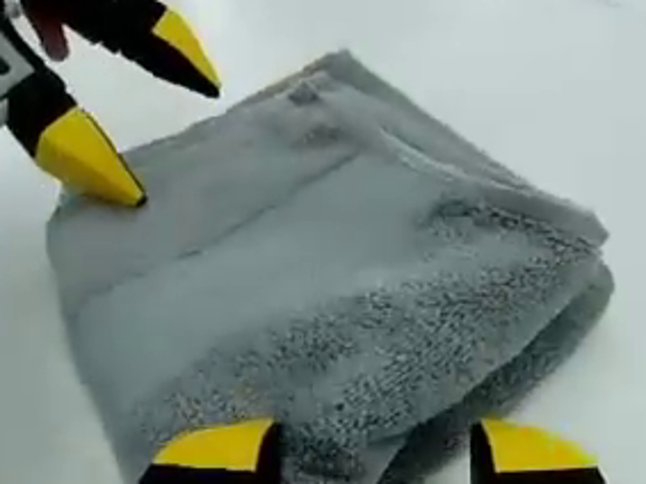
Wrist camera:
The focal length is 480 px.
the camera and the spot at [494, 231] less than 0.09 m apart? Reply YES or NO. NO.
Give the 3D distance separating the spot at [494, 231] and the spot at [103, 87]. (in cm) 33.3 cm.
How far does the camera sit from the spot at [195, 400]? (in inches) 5.2 in.
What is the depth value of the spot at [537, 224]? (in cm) 14.7 cm.
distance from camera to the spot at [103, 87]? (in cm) 35.2 cm.
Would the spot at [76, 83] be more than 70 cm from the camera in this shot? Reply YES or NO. NO.
